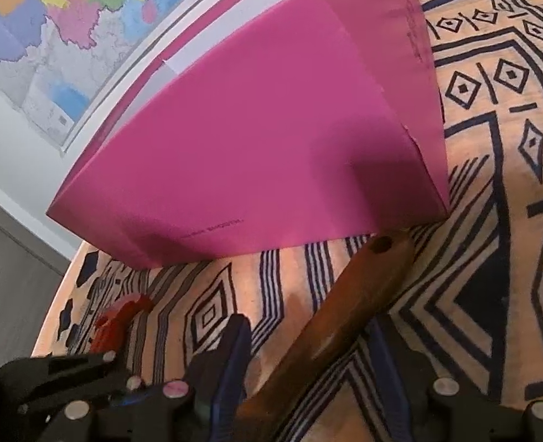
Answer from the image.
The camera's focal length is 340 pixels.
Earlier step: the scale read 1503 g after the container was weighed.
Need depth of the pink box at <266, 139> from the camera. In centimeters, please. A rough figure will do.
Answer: 12 cm
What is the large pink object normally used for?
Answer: It looks like a box, which is normally used for storing or carrying things.
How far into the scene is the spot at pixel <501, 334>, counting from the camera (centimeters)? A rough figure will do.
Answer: 9 cm
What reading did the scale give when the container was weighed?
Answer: 1503 g
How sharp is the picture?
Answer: The picture is somewhat soft, with little fine detail on the objects.
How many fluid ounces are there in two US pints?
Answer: There are 32 US fluid ounces in two US pints.
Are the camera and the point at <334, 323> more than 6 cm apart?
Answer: yes
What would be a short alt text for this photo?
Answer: Gripper near a wooden handle and pink box
